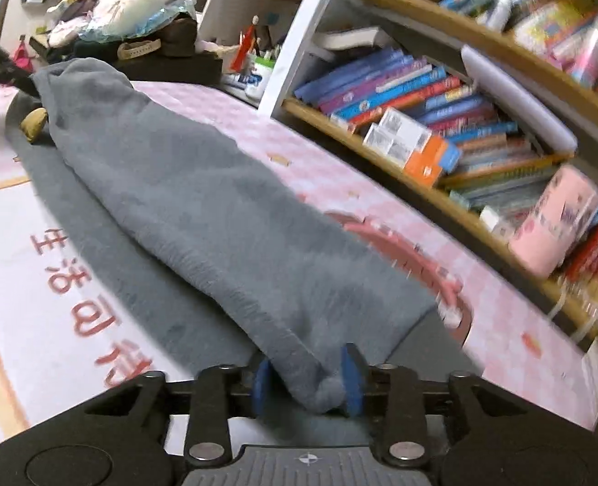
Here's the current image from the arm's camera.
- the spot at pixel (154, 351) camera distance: 0.154 meters
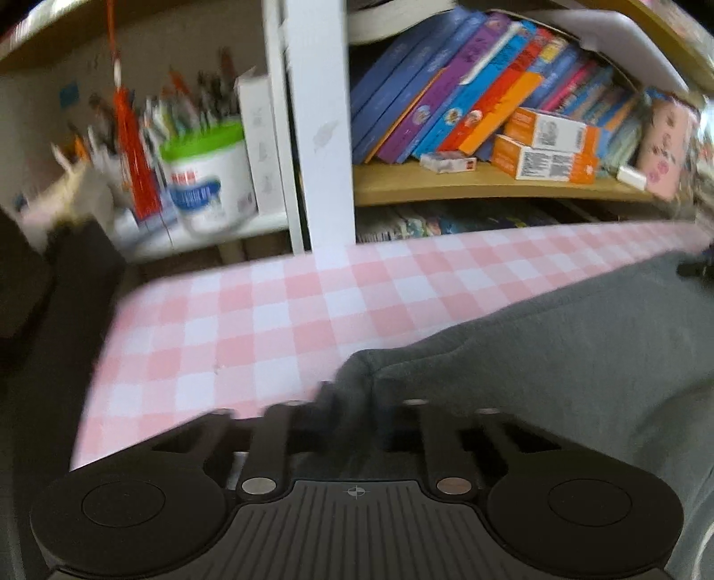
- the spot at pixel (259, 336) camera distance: 0.206 meters
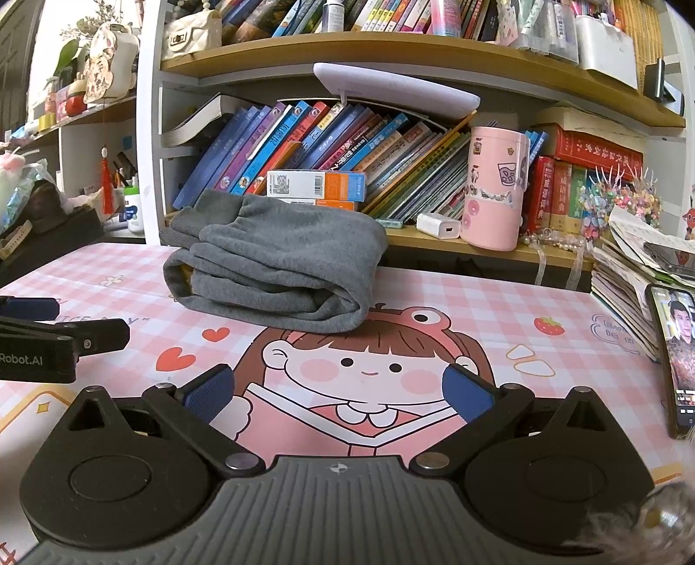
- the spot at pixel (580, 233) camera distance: 0.412 meters
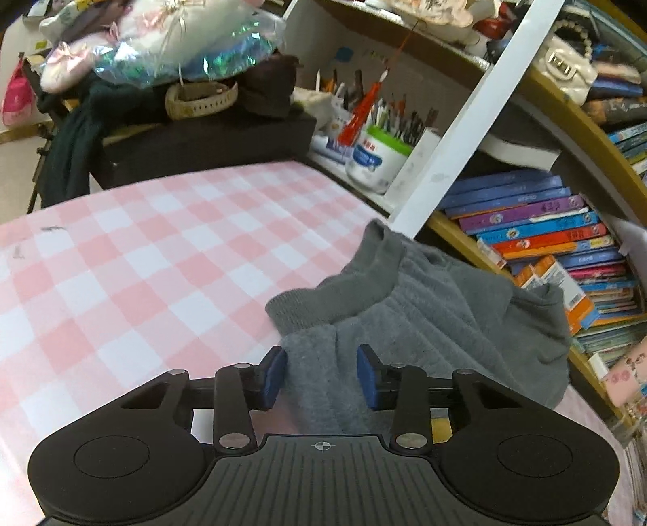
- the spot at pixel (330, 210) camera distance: 0.360 meters
